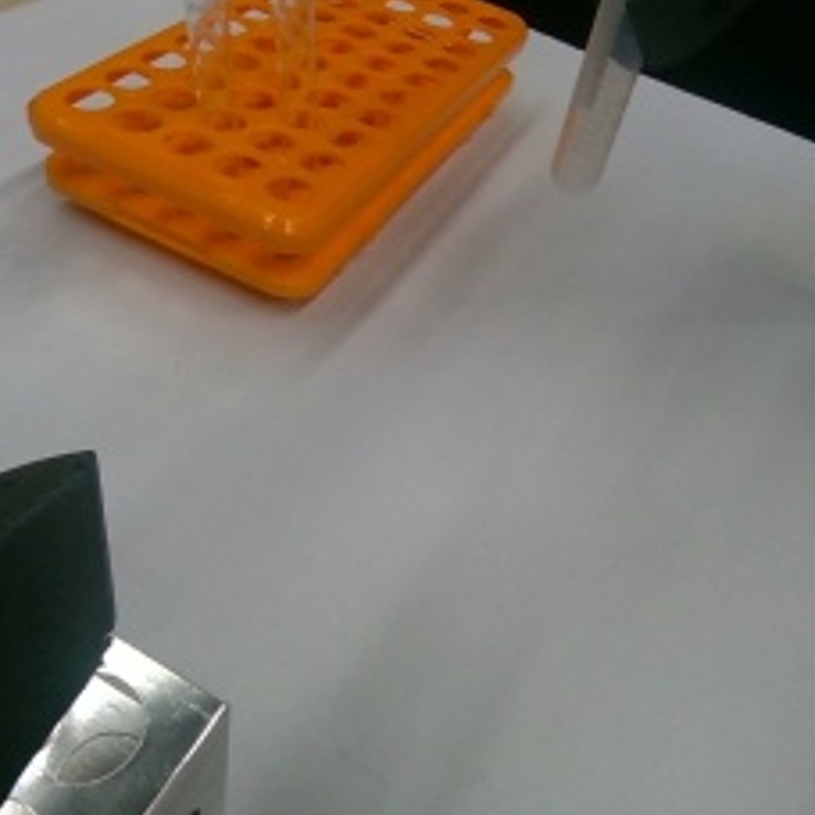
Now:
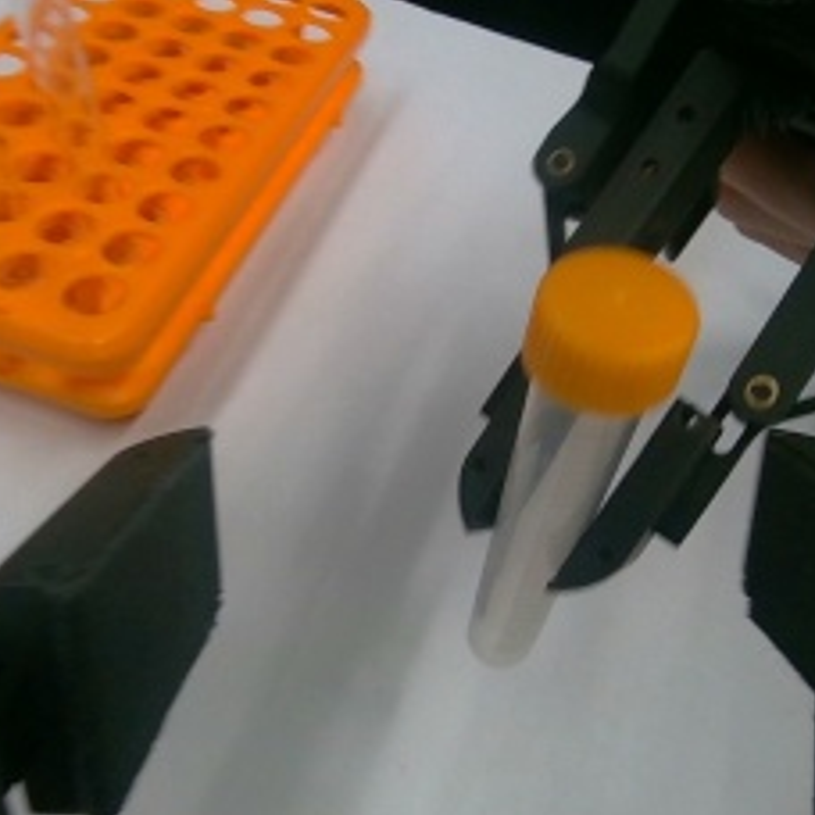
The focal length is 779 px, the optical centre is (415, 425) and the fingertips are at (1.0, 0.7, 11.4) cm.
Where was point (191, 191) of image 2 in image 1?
[372, 132]
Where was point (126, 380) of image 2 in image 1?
[305, 268]
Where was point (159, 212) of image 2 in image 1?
[345, 143]
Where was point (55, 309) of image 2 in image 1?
[261, 194]
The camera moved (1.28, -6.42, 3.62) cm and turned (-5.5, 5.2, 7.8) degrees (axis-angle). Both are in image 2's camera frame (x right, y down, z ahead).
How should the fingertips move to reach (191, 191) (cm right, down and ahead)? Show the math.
Match in image 1: (372, 132)
Lens distortion: small
Without the rotation = (372, 132) rotated by (5.5, -5.2, -7.8) degrees = (250, 53)
Parallax in y = 53 - 191 = -138 px
Pixels from centre = 53 - 425 = -372 px
Depth = (focal length · move down - pixels from centre · move ahead) / parallax = (779 · (-6.42) - (-372) · 3.62) / (-138) = (-5001.18 - (-1346.64)) / (-138) = -3654.54 / (-138) = 26.5 cm
Right of the camera = (x - centre x) · depth / focal length = (191 - 415) · 26.5 / 779 = -7.6 cm
Down from the camera = (y - centre y) · depth / focal length = (191 - 425) · 26.5 / 779 = -8.0 cm
Offset = (right, down, depth) - fingertips = (-7.6, -8.0, 26.5) - (1.0, 0.7, 11.4) = (-8.6, -8.7, 15.1) cm
Is that point where the fingertips would close? no
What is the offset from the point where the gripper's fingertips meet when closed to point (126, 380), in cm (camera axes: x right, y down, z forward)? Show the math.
Match in image 1: (305, 268)
Lens distortion: small
Without the rotation = (305, 268) rotated by (5.5, -5.2, -7.8) degrees = (202, 207)
Parallax in y = 207 - 380 = -173 px
Pixels from centre = 207 - 425 = -218 px
Depth = (focal length · move down - pixels from centre · move ahead) / parallax = (779 · (-6.42) - (-218) · 3.62) / (-173) = (-5001.18 - (-789.16)) / (-173) = -4212.02 / (-173) = 24.3 cm
Right of the camera = (x - centre x) · depth / focal length = (126 - 415) · 24.3 / 779 = -9.0 cm
Down from the camera = (y - centre y) · depth / focal length = (380 - 425) · 24.3 / 779 = -1.4 cm
Offset = (right, down, depth) - fingertips = (-9.0, -1.4, 24.3) - (1.0, 0.7, 11.4) = (-10.0, -2.1, 12.9) cm
Is that point where the fingertips would close? no
